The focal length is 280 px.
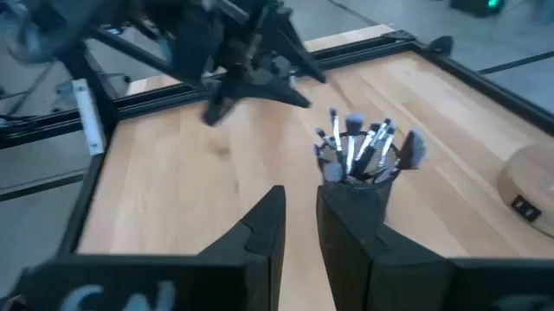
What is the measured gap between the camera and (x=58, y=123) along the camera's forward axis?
61.6 centimetres

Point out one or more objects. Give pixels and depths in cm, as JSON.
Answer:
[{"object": "cup", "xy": [359, 194], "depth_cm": 29.4}]

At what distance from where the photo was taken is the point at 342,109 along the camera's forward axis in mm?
551

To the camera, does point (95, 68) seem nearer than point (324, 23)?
Yes

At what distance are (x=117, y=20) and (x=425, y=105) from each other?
50.9 centimetres

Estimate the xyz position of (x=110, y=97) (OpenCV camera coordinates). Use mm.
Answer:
(-364, -129, 617)

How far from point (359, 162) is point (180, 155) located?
32.9cm

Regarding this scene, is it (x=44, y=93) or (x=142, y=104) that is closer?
(x=142, y=104)

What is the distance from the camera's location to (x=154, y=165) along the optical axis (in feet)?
1.641

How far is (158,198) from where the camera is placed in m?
0.440

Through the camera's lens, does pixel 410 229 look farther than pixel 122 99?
No

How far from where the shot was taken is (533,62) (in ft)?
7.615

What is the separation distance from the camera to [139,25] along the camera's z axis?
23.6 centimetres

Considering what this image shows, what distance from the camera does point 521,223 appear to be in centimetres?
33.4

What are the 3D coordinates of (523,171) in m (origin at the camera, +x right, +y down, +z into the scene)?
(0.309, 0.020, 0.347)

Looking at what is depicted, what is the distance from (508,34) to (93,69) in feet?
11.663

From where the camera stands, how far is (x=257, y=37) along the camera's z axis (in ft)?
0.874

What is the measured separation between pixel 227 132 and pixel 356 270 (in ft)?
1.607
